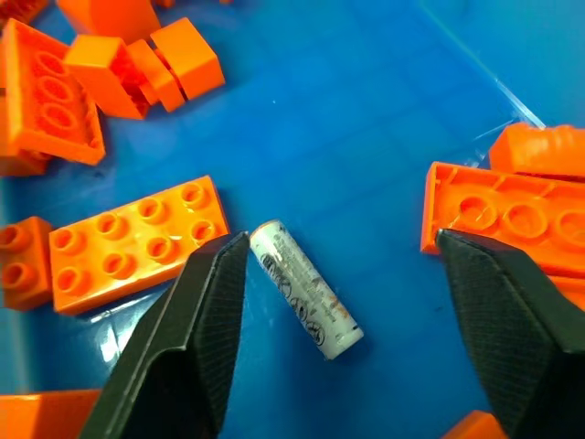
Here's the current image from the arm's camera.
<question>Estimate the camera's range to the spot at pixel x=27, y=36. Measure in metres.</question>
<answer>I'd say 0.140 metres.</answer>
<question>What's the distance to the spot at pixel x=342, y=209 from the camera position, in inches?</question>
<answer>Roughly 5.1 inches.</answer>
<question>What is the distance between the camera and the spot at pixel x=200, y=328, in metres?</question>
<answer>Approximately 0.062 metres.</answer>
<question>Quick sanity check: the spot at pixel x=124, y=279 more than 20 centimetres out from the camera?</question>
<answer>No</answer>
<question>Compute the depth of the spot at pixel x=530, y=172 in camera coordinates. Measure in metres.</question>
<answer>Depth: 0.114 metres.</answer>
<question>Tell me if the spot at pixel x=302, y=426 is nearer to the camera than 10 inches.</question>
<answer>Yes</answer>
